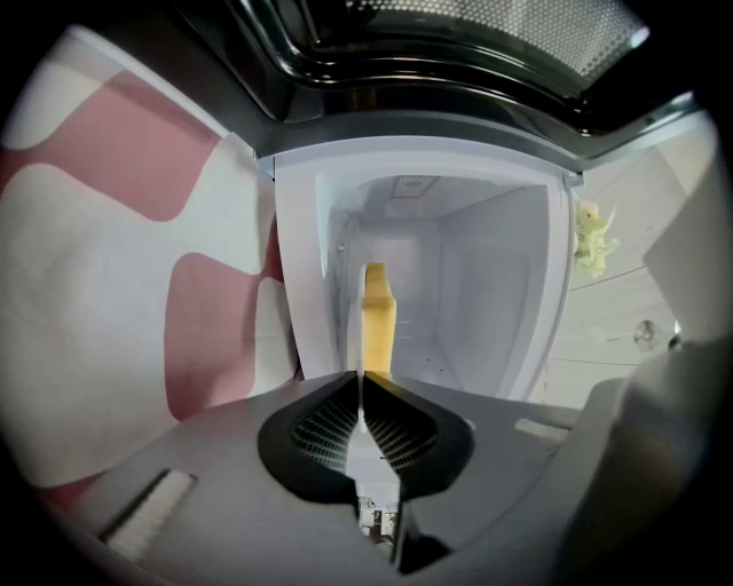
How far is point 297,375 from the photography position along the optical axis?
15.8 cm

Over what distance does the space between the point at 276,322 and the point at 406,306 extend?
30.6 centimetres

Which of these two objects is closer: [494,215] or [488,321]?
[494,215]

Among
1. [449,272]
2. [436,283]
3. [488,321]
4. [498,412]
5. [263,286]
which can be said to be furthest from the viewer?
[436,283]

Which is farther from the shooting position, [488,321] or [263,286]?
[488,321]

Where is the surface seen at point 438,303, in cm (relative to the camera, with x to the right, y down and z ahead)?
(16.4, 3.5, 36.7)

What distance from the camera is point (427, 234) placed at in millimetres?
344

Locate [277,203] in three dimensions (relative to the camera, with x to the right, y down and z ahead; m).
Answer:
(-0.058, -0.058, 0.103)

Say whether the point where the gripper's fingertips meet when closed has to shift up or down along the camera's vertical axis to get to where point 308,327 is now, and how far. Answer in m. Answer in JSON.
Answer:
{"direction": "up", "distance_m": 0.023}

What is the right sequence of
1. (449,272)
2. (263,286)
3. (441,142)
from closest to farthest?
(441,142) < (263,286) < (449,272)

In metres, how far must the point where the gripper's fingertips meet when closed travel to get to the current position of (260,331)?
0.086

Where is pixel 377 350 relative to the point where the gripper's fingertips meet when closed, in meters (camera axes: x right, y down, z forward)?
(0.001, -0.009, 0.008)

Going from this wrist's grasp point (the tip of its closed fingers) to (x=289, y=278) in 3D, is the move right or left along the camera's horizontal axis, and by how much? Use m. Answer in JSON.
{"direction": "left", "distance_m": 0.061}

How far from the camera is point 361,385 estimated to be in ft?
0.344

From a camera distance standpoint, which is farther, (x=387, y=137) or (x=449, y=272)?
(x=449, y=272)

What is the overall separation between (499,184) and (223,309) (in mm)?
216

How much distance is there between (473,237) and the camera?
8.40 inches

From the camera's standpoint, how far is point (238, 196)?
0.087m

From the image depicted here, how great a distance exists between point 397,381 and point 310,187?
13.2 centimetres

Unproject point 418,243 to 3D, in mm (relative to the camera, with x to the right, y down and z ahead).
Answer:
(116, -97, 353)

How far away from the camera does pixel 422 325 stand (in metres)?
0.387

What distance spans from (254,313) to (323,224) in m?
0.078

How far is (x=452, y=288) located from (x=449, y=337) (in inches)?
3.70

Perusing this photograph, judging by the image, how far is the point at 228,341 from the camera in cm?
8.2

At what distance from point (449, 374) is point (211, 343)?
1.067 ft

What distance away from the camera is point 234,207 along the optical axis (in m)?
0.085

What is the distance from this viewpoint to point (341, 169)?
9.8 cm
